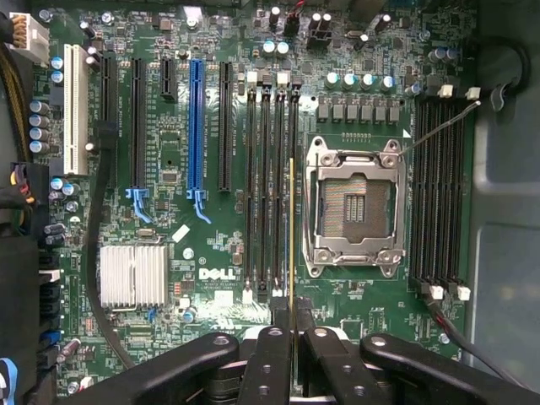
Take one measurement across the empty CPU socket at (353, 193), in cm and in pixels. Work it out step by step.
True span ~ 8.3 cm
Opposite edges: (353, 265), (354, 151)
Span in pixels = sqrt((354 - 353)**2 + (265 - 151)**2) = 114 px
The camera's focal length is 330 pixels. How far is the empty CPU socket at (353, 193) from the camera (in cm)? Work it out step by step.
Distance = focal length * true span / span in pixels = 330 * 8.3 / 114 = 24.0 cm
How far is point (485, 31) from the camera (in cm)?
24.1
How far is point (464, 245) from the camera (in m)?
0.253
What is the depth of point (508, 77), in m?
0.223
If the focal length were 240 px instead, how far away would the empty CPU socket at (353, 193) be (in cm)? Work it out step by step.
Distance = focal length * true span / span in pixels = 240 * 8.3 / 114 = 17.5 cm
